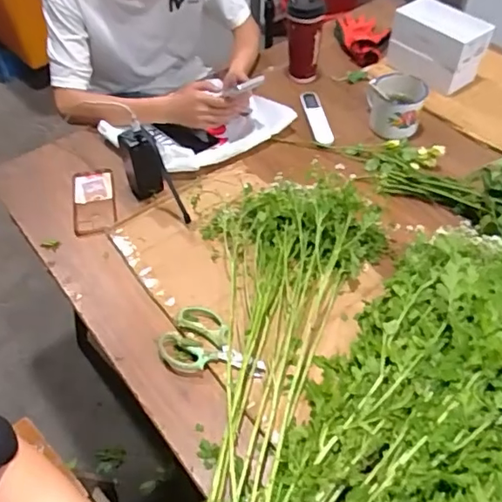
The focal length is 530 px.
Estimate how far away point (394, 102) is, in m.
1.078
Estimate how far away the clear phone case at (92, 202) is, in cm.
101.8
